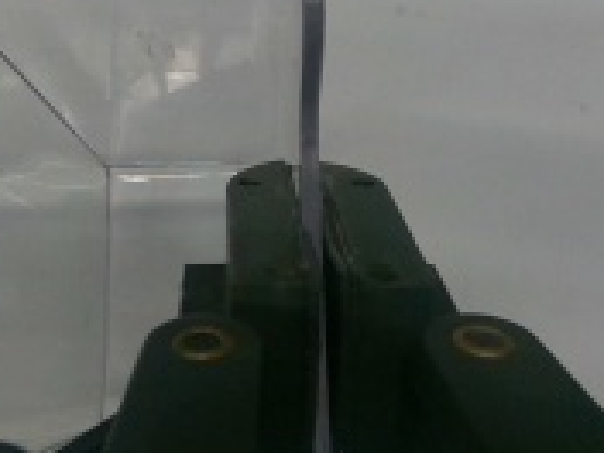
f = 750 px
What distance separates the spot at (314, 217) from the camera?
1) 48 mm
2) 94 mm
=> 2) 94 mm
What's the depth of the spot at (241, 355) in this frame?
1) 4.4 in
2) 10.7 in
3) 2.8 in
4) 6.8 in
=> 3) 2.8 in
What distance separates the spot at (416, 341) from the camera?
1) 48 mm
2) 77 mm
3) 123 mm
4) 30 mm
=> 2) 77 mm
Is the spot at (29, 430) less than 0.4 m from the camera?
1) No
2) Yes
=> 2) Yes
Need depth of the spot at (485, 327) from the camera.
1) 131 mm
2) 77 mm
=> 2) 77 mm
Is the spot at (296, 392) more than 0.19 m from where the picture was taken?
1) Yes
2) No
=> 2) No
